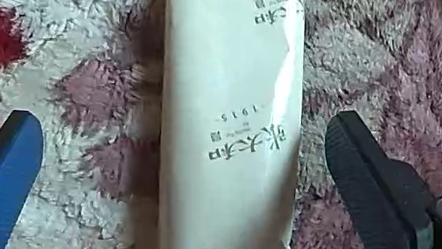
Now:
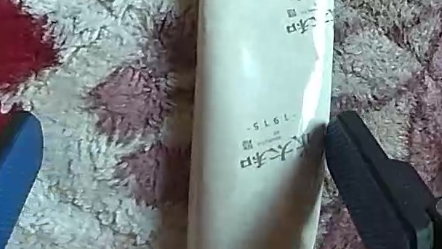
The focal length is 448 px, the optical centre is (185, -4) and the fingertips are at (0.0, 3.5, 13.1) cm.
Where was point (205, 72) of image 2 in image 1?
[173, 63]
